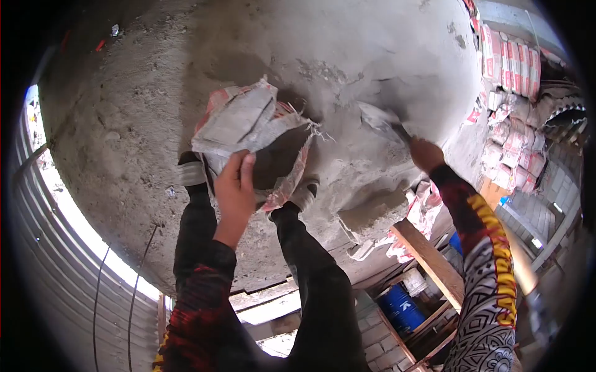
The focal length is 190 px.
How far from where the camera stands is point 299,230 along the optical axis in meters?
0.718

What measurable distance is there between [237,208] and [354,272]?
1506mm

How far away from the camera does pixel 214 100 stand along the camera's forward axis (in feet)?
1.556

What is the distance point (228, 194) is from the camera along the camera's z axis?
0.284 meters

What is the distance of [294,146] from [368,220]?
517 millimetres

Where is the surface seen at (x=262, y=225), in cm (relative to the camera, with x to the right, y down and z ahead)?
(-20.0, 19.1, 89.8)

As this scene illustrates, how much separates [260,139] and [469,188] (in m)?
0.403

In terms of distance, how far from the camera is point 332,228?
1.093 meters

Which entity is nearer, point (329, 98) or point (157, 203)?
point (329, 98)

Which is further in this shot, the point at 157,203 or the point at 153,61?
the point at 157,203

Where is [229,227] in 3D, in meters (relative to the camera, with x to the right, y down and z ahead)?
(-0.125, 0.069, 0.296)

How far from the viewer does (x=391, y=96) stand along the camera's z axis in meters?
0.521

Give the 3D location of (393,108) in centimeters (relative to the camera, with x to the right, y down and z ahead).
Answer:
(30.1, -26.5, 55.5)

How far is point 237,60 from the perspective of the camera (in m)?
0.461

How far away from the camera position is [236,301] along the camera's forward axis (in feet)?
3.803

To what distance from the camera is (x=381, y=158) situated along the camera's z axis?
0.812 meters

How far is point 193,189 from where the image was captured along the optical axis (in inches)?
24.61

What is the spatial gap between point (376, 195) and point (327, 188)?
0.287 metres

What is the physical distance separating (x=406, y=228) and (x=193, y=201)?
100.3 cm

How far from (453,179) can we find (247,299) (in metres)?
1.443
